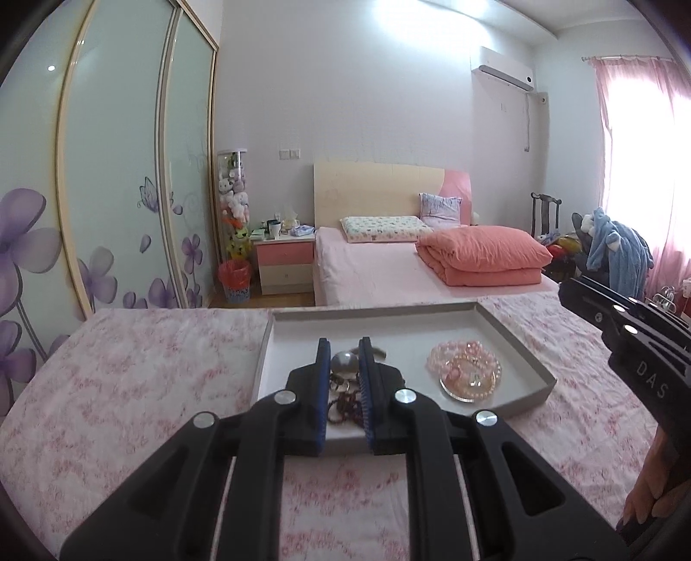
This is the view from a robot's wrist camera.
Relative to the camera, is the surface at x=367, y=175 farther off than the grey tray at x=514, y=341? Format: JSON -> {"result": true}
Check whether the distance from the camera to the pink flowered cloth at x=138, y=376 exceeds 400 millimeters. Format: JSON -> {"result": false}
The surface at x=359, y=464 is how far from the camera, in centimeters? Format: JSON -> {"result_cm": 18.8}
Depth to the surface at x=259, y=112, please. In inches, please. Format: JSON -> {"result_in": 70.9}
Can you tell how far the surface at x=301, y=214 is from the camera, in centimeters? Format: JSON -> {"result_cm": 219.9}
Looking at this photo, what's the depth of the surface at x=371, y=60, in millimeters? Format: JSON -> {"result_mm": 1722}
